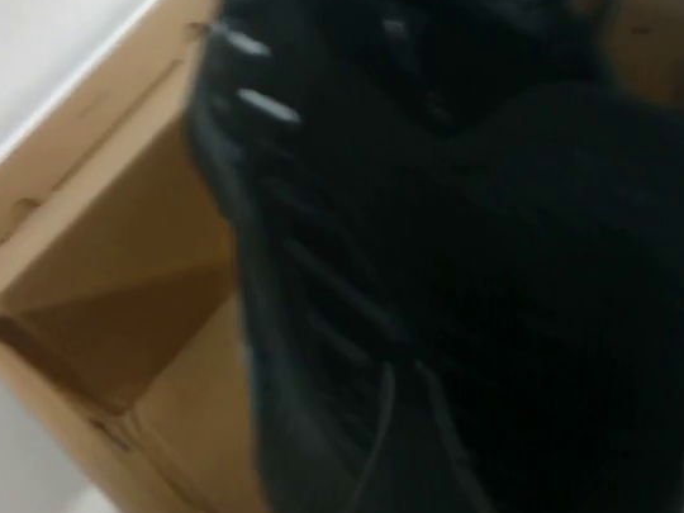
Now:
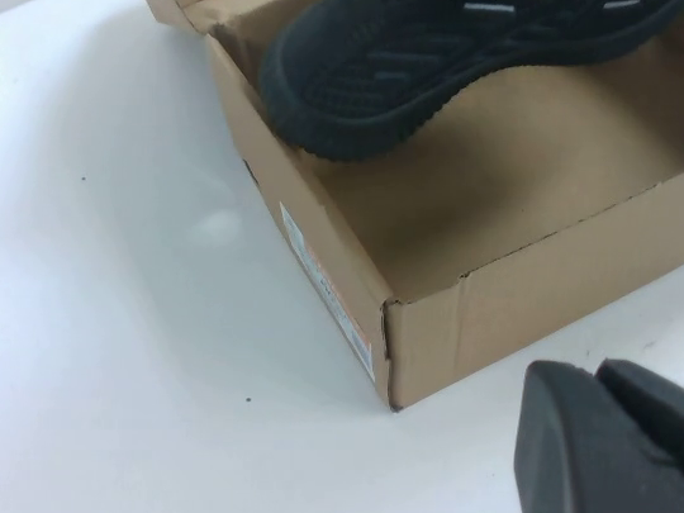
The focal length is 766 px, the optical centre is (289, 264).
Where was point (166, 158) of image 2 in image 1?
[16, 443]
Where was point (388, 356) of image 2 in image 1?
out of view
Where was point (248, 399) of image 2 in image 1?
out of view
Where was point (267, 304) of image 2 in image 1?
out of view
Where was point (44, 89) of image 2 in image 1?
out of view
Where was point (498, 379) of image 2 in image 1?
out of view
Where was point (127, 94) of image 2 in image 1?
out of view
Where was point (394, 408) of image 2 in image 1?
out of view
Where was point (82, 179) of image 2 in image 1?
out of view
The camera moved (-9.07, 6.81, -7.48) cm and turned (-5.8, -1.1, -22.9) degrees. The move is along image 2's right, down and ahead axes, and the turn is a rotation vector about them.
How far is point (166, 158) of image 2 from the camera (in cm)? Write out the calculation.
Match in image 1: (16, 443)
Lens distortion: small
Corrected for the turn = (16, 443) rotated by (5.8, 1.1, 22.9) degrees = (3, 250)
Disparity in x = 3 - 166 = -163 px
Pixels from centre = 3 - 289 = -286 px
Depth = (focal length * move right - pixels from centre * move ahead) / disparity = (766 * (-9.07) - (-286) * (-7.48)) / (-163) = (-6947.62 - 2139.28) / (-163) = -9086.9 / (-163) = 55.7 cm
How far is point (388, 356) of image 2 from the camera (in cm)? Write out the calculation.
Match in image 1: out of view, so can't triangulate
Depth ~ 37.4 cm
